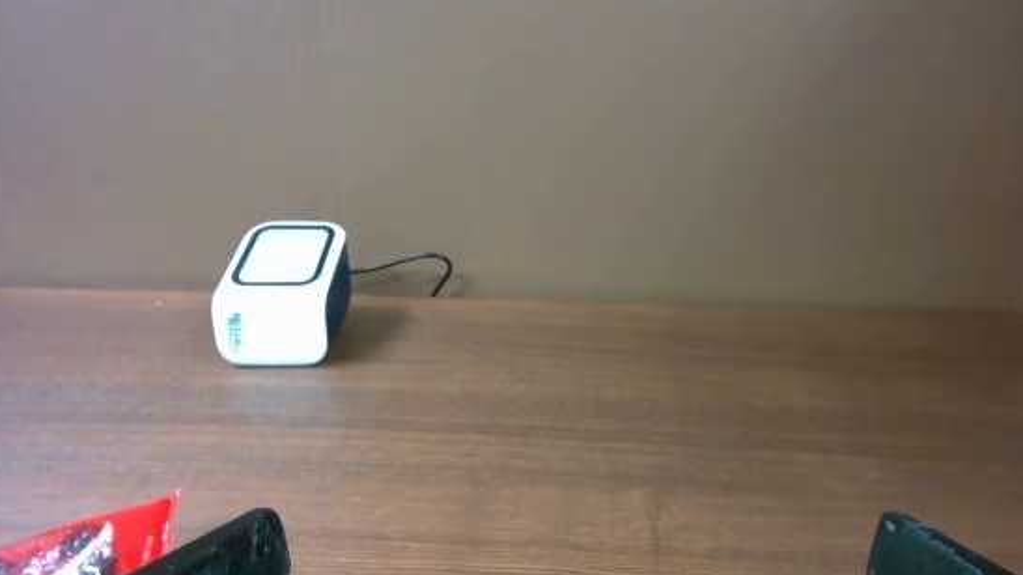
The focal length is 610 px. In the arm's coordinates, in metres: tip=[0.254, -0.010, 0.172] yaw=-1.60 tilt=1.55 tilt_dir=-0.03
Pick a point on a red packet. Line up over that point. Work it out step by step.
Red packet: at (58, 564)
Spot straight below the gripper: below the image
Offset right in the image ≈ -0.220 m
Offset up in the image ≈ 0.117 m
Image right, in the arm's axes = (cos(yaw), sin(yaw)) = (cos(-1.60), sin(-1.60)) = (-0.029, -1.000)
Image up, in the arm's axes = (-sin(yaw), cos(yaw)) = (1.000, -0.029)
Move = offset right * image right + offset up * image up = -0.220 * (-0.029, -1.000) + 0.117 * (1.000, -0.029) = (0.123, 0.217) m
Goal = tip + move = (0.254, -0.010) + (0.123, 0.217) = (0.377, 0.207) m
Length of the move = sqrt(0.123^2 + 0.217^2) = 0.249 m
Already lined up (within 0.02 m)? 0.249 >= 0.02, so no
